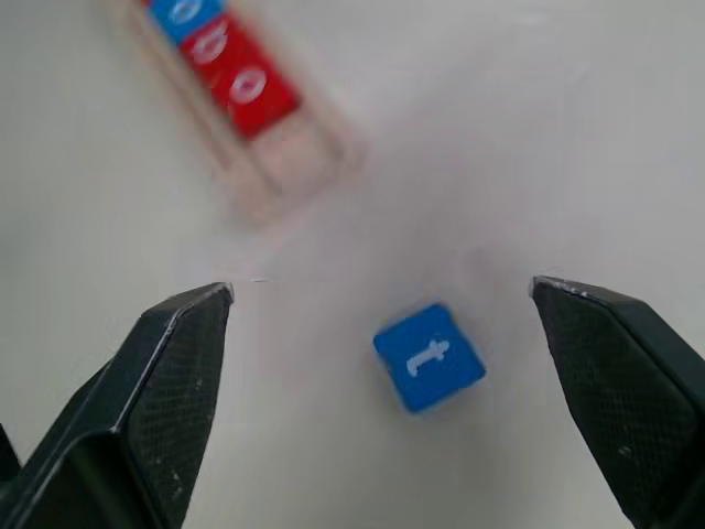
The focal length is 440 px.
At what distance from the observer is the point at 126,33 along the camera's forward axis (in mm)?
220

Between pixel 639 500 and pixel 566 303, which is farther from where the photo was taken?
pixel 566 303

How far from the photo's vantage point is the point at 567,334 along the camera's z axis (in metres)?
0.088

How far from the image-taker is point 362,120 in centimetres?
18.7

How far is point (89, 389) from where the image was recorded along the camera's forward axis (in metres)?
0.061

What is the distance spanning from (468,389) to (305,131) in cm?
12.4

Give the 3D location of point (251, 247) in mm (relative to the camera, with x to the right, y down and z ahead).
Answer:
(-39, -7, 179)

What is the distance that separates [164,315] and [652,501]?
0.264 feet

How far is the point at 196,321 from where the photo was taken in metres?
0.078

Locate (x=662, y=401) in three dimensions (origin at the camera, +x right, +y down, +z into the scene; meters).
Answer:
(0.045, 0.019, 0.061)

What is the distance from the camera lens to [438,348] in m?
0.143

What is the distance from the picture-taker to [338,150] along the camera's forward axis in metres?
0.185

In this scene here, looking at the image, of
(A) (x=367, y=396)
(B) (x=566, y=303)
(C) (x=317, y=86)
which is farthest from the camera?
(C) (x=317, y=86)

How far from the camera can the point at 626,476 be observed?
69 millimetres

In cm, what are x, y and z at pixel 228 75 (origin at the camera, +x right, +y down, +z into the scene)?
(-5.4, -8.6, 19.6)

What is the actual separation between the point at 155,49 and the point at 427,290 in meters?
0.179

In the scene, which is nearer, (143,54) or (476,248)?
(476,248)

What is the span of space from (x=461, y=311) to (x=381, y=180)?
0.063m

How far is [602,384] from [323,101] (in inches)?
6.25

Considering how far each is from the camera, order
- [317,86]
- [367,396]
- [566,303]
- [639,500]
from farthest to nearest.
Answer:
[317,86], [367,396], [566,303], [639,500]

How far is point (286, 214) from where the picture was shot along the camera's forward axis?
180mm

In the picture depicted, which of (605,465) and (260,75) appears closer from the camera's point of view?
(605,465)
